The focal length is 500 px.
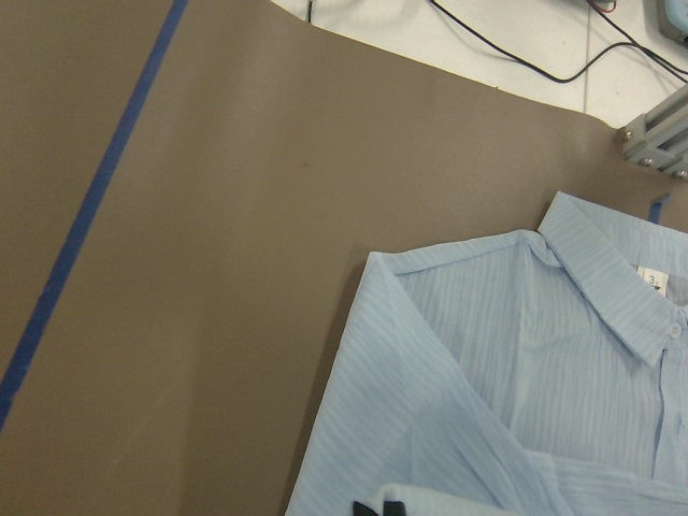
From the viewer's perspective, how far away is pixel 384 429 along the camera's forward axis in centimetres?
30.3

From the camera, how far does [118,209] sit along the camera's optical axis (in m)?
0.310

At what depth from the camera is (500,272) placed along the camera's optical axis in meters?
0.353

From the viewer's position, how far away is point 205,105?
344 mm

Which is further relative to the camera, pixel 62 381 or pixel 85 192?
pixel 85 192

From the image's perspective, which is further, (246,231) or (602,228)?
(602,228)

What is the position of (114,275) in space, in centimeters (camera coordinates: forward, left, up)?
(29.7, 13.7, -0.9)

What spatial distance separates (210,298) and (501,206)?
0.219 metres

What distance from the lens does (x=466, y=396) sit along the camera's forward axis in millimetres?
320

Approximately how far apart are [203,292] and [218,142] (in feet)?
0.344

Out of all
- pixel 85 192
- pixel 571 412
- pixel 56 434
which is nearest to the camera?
pixel 56 434

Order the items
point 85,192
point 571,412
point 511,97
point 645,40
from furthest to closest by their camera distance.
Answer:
point 645,40, point 511,97, point 571,412, point 85,192

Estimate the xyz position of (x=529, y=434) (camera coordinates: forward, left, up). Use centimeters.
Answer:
(32.1, -11.9, -11.2)

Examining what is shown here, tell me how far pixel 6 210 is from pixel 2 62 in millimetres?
105

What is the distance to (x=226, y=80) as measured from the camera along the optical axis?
1.161ft

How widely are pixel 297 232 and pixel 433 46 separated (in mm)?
328

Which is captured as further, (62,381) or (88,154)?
(88,154)

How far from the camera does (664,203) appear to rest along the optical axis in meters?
0.405

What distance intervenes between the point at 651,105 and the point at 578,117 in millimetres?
253

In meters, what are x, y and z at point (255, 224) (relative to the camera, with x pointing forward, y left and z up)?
(0.326, 0.058, 0.024)

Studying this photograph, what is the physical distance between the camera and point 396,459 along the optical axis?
298 mm

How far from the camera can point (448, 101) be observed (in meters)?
0.392

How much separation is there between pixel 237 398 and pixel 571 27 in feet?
1.902
